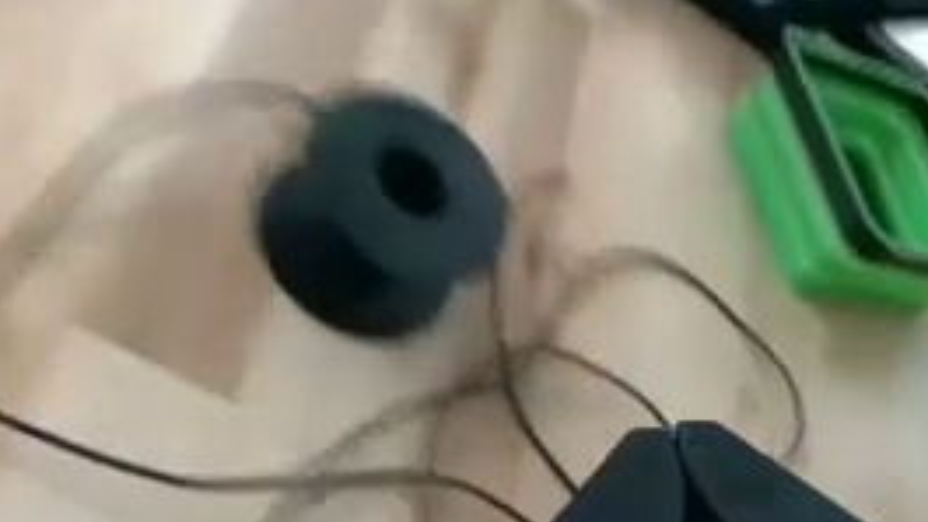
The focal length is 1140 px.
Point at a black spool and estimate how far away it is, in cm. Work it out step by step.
Location: (383, 215)
Edge pixels: (294, 301), (460, 135)
Span in the image = √((460 − 294)² + (301 − 135)²) = 235 px
Actual span ≈ 6.7 cm
Distance = focal length × actual span ÷ span in the image = 1140 × 6.7 ÷ 235 = 32.5 cm
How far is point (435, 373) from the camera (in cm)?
33.6
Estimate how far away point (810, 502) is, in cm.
8.4
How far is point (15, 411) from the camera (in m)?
0.26
